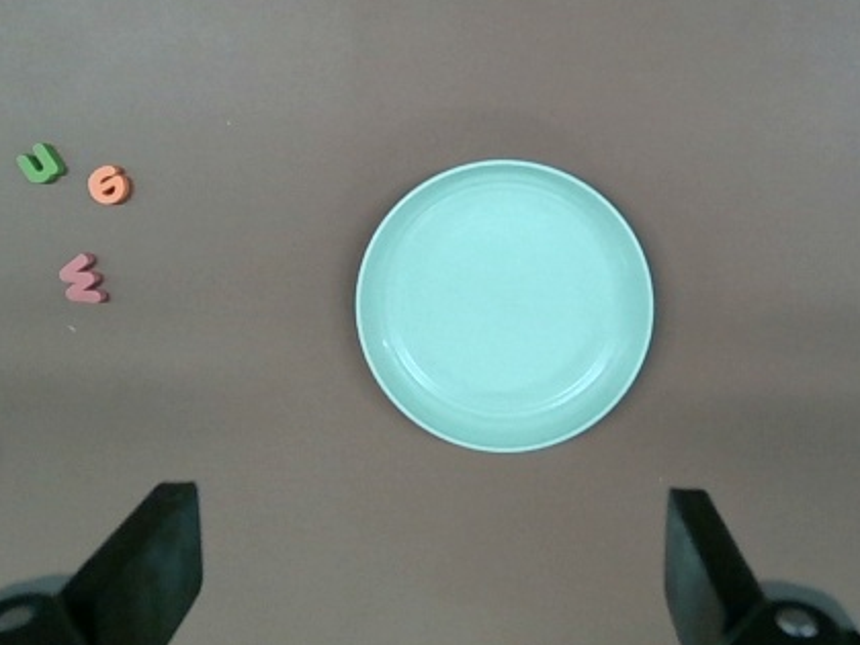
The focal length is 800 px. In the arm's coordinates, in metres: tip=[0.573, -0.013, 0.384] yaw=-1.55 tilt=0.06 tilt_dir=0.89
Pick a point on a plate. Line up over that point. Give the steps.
Plate: at (502, 291)
Spot straight below the gripper: (496, 261)
Gap right in the picture ≈ 0.004 m
Gap up in the picture ≈ -0.021 m
Picture right, in the arm's axes = (cos(yaw), sin(yaw)) = (cos(-1.55), sin(-1.55)) = (0.021, -1.000)
Picture up, in the arm's axes = (-sin(yaw), cos(yaw)) = (1.000, 0.021)
Move = gap right · picture right + gap up · picture up = 0.004 · (0.021, -1.000) + (-0.021) · (1.000, 0.021) = (-0.021, -0.004) m
Goal = tip + move = (0.573, -0.013) + (-0.021, -0.004) = (0.552, -0.017) m
Distance to move = √((-0.021)² + (-0.004)²) = 0.021 m
Lined up before moving (within 0.02 m)? 0.021 ≥ 0.02, so no
